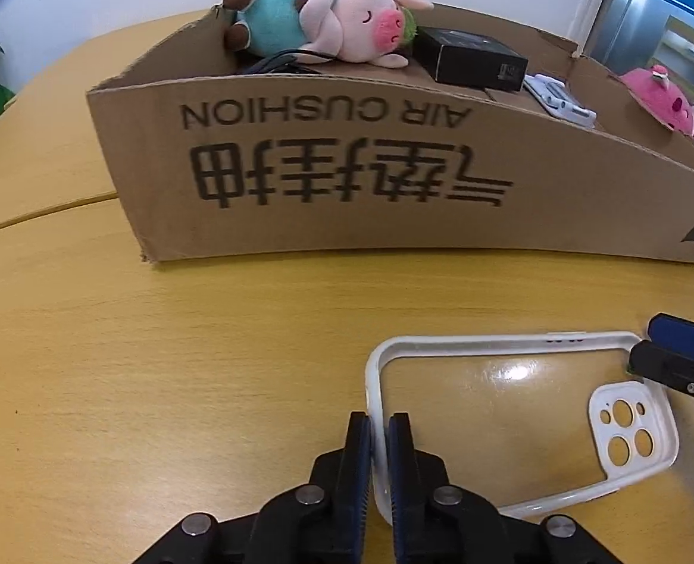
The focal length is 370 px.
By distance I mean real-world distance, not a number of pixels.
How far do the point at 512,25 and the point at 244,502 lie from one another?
0.534m

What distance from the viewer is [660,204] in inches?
5.84

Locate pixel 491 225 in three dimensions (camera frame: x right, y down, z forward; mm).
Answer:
(68, -28, 162)

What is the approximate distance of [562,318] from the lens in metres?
0.162

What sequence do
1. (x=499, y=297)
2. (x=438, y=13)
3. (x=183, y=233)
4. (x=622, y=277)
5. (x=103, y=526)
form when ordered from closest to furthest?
(x=103, y=526)
(x=183, y=233)
(x=499, y=297)
(x=622, y=277)
(x=438, y=13)

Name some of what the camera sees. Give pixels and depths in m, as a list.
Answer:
- plush pig (330, 27): 0.275 m
- phone case (520, 420): 0.127 m
- black case (466, 63): 0.306 m
- cardboard box (407, 176): 0.136 m

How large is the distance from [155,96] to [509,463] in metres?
0.179

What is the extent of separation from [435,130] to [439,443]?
11.2 cm

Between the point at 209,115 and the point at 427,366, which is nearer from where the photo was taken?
the point at 209,115

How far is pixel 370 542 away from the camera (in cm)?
9.8

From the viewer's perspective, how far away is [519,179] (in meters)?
0.138

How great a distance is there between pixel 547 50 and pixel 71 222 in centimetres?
54.9

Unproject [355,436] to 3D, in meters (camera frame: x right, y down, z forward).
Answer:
(0.002, 0.045, 0.101)

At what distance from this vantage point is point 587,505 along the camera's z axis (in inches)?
4.09

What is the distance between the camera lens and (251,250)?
6.33 inches

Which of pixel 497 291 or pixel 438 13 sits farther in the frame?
pixel 438 13

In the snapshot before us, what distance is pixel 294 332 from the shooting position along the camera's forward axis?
14.6cm

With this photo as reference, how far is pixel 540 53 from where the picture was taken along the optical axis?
0.373 m
